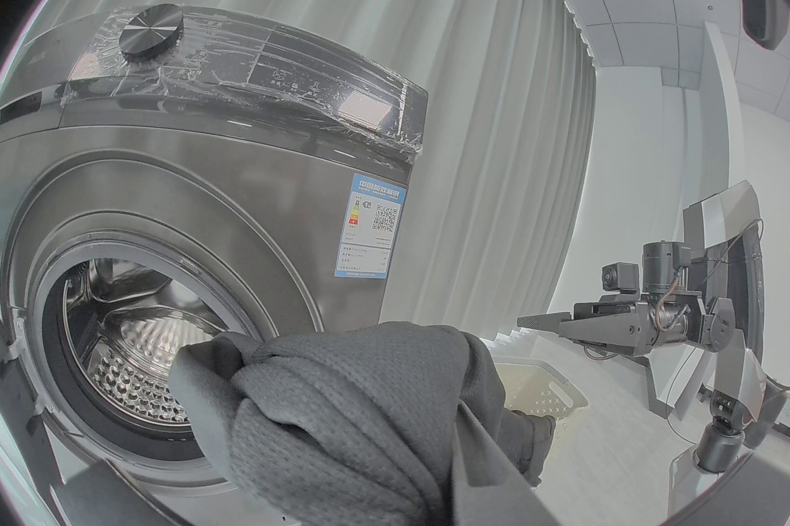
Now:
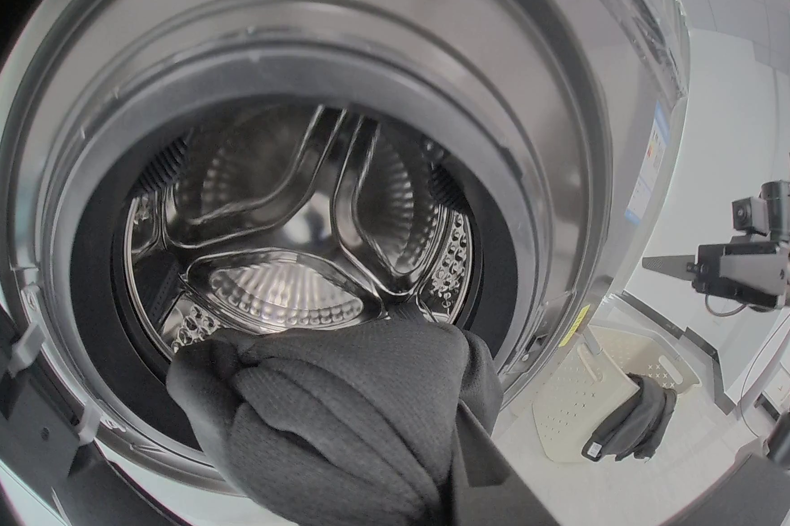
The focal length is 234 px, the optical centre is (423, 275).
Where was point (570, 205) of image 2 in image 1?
[259, 281]
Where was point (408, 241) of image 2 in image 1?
hidden
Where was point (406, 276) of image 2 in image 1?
hidden
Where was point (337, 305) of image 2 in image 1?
hidden
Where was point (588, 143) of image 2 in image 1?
[253, 241]
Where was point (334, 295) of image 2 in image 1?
hidden
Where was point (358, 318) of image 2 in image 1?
hidden
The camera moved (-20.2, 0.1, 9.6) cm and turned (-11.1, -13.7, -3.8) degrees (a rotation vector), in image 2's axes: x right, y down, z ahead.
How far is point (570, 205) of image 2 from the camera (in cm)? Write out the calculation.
Match in image 1: (259, 281)
Lens distortion: too large to triangulate
Depth by eye ≈ 13.2 cm
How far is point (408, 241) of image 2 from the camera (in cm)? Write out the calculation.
Match in image 1: hidden, so can't triangulate
Depth by eye ≈ 45.6 cm
